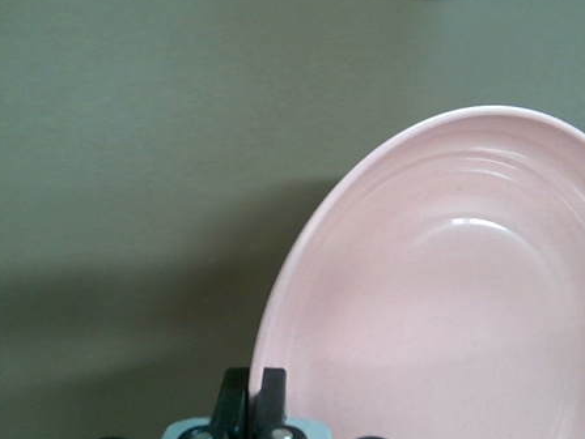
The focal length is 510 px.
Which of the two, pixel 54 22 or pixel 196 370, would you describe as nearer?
pixel 54 22

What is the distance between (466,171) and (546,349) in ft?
0.263

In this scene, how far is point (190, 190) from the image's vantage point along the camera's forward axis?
0.835 ft

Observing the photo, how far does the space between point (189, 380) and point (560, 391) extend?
170 millimetres

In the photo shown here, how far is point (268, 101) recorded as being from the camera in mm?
268

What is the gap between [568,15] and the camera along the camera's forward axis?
0.343 m

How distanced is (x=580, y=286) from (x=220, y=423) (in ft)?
0.559

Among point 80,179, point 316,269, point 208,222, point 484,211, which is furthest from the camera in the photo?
point 208,222

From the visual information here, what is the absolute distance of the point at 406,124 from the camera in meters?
0.300

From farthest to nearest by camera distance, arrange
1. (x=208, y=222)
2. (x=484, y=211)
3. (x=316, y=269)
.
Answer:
(x=208, y=222)
(x=484, y=211)
(x=316, y=269)

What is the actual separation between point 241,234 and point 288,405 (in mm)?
116

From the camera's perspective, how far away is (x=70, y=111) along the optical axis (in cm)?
23.2

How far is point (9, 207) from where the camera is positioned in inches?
8.87

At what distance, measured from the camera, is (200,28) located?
0.828 feet

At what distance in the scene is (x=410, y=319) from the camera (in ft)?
0.615

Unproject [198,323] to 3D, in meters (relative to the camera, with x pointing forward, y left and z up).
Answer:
(0.259, 0.048, -0.053)

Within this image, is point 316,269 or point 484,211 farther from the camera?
point 484,211

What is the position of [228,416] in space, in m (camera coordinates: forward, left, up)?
(0.132, 0.017, -0.051)

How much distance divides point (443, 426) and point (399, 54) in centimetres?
20.3

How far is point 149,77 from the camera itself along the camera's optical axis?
9.63 inches

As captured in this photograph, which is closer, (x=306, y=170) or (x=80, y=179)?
(x=80, y=179)

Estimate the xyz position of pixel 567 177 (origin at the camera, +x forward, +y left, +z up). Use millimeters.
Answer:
(213, -115, 18)

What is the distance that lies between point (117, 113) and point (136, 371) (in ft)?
0.415
